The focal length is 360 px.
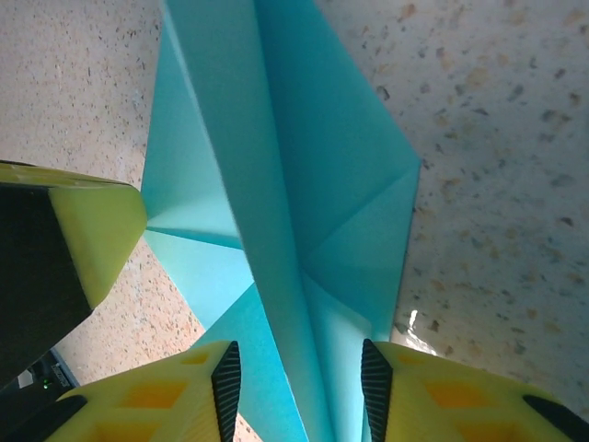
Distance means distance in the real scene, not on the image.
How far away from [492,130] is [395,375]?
0.057 meters

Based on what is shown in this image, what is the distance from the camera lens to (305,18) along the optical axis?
0.105 meters

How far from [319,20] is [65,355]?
43.5cm

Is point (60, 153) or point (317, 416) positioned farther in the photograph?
point (60, 153)

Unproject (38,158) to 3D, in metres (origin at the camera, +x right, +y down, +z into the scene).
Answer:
(-0.243, -0.062, 0.336)

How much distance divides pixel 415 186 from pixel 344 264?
3.3 centimetres

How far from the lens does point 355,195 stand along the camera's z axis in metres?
0.105

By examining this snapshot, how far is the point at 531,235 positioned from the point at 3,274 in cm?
12.0

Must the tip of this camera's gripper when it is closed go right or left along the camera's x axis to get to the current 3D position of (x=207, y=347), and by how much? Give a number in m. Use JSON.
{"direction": "left", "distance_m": 0.022}

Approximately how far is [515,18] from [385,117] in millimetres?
34

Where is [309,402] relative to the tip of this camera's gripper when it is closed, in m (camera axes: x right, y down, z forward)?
(0.003, 0.024, 0.025)

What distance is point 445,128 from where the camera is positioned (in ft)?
0.282

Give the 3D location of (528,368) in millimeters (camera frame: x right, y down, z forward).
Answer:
(54, 33, 82)

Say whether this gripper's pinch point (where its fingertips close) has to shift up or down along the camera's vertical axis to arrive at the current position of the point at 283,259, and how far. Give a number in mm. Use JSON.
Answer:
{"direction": "up", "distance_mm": 24}

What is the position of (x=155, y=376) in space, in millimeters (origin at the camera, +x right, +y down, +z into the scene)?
(-28, 30, 71)

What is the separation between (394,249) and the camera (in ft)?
0.328

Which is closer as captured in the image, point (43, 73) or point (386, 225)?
point (386, 225)

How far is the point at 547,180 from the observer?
0.074m

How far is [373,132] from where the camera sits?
0.098 metres

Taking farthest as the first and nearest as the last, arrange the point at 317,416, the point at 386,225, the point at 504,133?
the point at 317,416, the point at 386,225, the point at 504,133

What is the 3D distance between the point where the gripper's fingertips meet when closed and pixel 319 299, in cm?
2.9

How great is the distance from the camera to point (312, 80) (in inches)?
4.21

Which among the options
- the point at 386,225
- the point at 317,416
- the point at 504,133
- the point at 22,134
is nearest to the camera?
the point at 504,133

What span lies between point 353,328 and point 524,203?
0.060 m

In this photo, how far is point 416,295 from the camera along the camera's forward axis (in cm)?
9.8

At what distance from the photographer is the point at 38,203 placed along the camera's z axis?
86 millimetres
